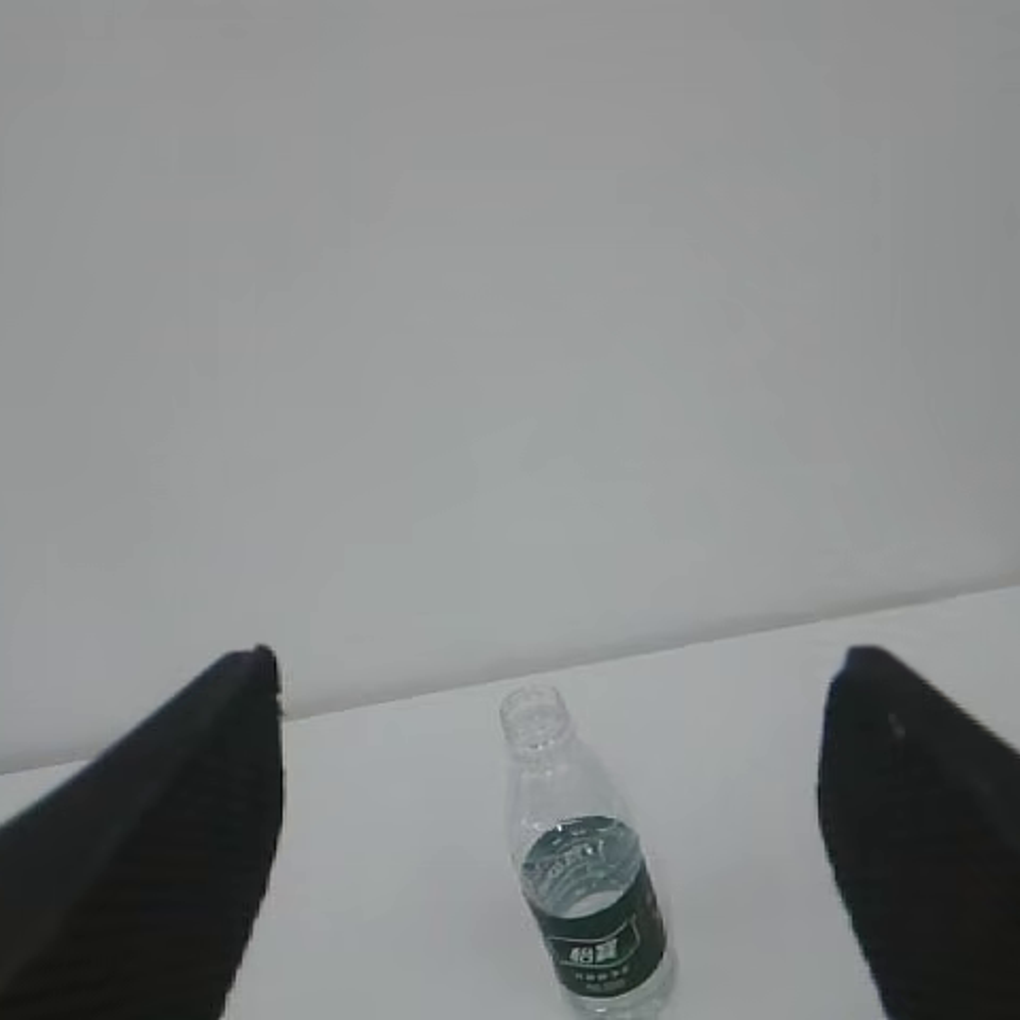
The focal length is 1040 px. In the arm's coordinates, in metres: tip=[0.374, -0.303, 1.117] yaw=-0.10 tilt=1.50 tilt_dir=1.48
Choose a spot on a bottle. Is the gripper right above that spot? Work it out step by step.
Bottle: at (589, 889)
Going straight down, the gripper lands: below the image
Error right in the image: about -0.025 m
Error up in the image: about 0.226 m
Image right, in the arm's axes = (cos(yaw), sin(yaw)) = (cos(-0.10), sin(-0.10)) = (0.995, -0.100)
Image up, in the arm's axes = (-sin(yaw), cos(yaw)) = (0.100, 0.995)
Move = error right * image right + error up * image up = -0.025 * (0.995, -0.100) + 0.226 * (0.100, 0.995) = (-0.002, 0.227) m
New position = tip + move = (0.374, -0.303) + (-0.002, 0.227) = (0.372, -0.076) m
Distance to move = sqrt((-0.002)^2 + 0.227^2) = 0.227 m
Lined up (within 0.02 m)? 0.227 >= 0.02, so no
